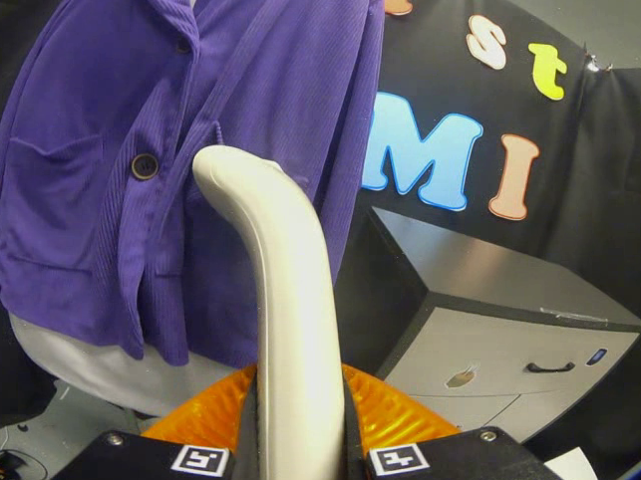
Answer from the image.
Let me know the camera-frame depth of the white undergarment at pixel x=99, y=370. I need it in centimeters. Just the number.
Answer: 26.4
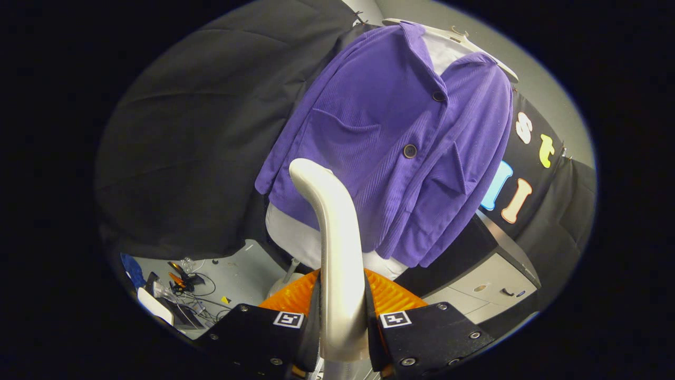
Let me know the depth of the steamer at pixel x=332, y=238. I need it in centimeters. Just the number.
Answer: 11.8
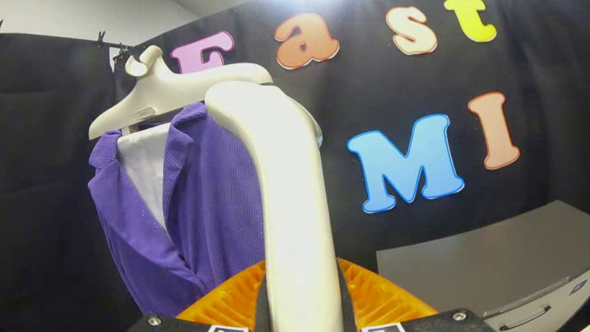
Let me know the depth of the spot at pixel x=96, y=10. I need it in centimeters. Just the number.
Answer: 123.7
